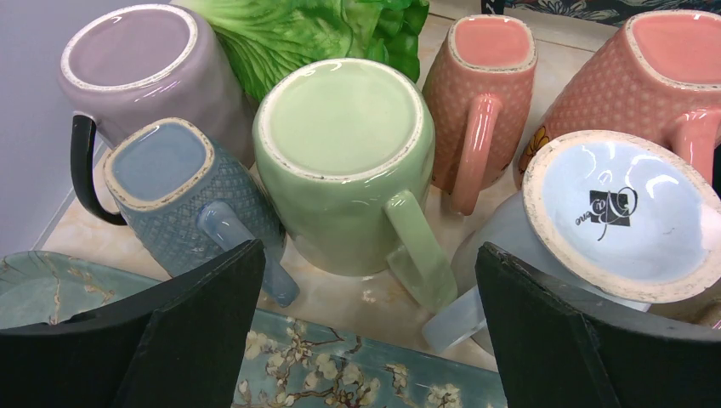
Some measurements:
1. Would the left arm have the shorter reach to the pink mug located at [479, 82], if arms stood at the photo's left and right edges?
no
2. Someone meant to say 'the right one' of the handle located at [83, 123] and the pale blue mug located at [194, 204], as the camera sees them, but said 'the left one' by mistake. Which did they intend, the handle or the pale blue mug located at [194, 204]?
the pale blue mug
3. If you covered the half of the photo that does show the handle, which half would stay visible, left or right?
right
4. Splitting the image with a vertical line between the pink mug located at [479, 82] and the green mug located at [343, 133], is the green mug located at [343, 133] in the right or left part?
left
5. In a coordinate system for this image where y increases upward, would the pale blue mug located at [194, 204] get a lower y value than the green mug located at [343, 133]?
yes
